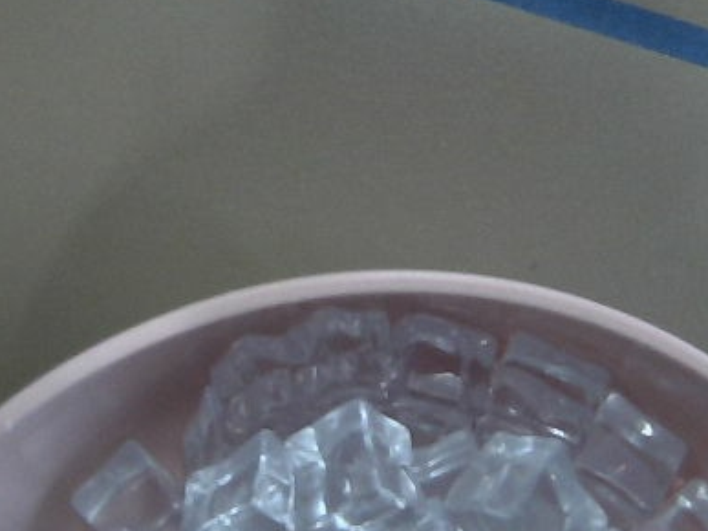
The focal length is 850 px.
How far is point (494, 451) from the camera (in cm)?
18.2
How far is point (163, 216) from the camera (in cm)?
22.8
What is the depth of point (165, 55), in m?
0.225
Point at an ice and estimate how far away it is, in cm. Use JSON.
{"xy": [630, 458], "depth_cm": 18.5}
